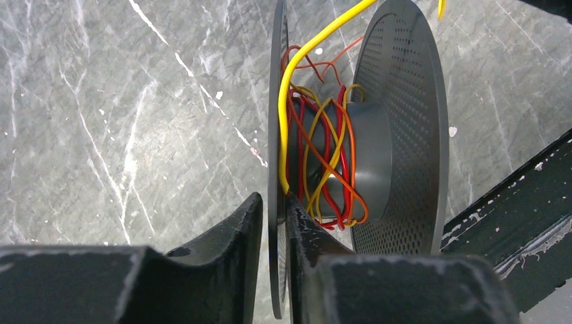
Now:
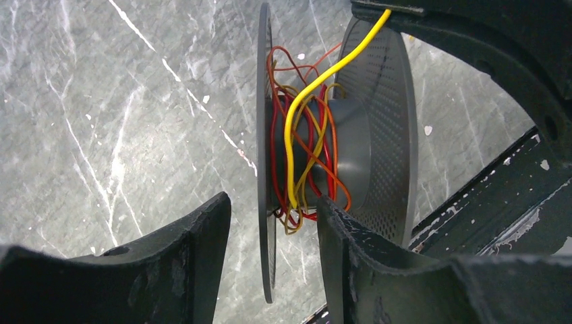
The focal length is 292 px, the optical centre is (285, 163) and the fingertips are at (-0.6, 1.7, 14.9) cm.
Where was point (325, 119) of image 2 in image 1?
[343, 126]
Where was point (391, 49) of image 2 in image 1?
[418, 41]
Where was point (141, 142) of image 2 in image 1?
[153, 138]
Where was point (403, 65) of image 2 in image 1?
[431, 59]
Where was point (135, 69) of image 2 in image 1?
[147, 64]
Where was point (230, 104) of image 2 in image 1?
[243, 100]
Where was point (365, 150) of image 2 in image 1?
[385, 156]
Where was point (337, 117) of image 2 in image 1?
[356, 122]
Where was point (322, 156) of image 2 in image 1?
[338, 166]
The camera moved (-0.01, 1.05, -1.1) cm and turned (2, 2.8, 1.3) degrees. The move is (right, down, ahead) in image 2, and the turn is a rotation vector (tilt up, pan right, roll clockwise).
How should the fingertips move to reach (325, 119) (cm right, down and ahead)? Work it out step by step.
Same point in image 1: (343, 126)
Lens distortion: small
With the camera's turn undone = (343, 126) rotated by (-2, -2.8, -1.3) degrees = (327, 135)
Shift in y = 135 - 119 = 16 px
Pixels from centre = 135 - 163 = -28 px
Depth = (focal length × move down - pixels from centre × move ahead) / shift = (292 × 1.05 - (-28) × (-1.1)) / 16 = (306.6 - 30.8) / 16 = 275.8 / 16 = 17.2 cm
Right of the camera = (x - centre x) × depth / focal length = (325 - 285) × 17.2 / 292 = 2.4 cm
Down from the camera = (y - centre y) × depth / focal length = (119 - 163) × 17.2 / 292 = -2.6 cm
From the fingertips = (right, down, depth) - fingertips = (2.4, -2.6, 17.2) - (-0.6, 1.7, 14.9) = (3.0, -4.3, 2.3) cm
Between the fingers? no
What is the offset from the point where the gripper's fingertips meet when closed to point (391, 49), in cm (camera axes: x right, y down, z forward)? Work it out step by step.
Same point in image 1: (418, 41)
Lens distortion: small
With the camera's turn undone = (418, 41) rotated by (-2, -2.8, -1.3) degrees = (397, 52)
Shift in x = 397 - 391 = 6 px, too small to triangulate
Depth by eye ≈ 14.7 cm
Right of the camera = (x - centre x) × depth / focal length = (391 - 285) × 14.7 / 292 = 5.3 cm
Down from the camera = (y - centre y) × depth / focal length = (49 - 163) × 14.7 / 292 = -5.7 cm
From the fingertips = (right, down, depth) - fingertips = (5.3, -5.7, 14.7) - (-0.6, 1.7, 14.9) = (5.9, -7.4, -0.2) cm
Between the fingers? no
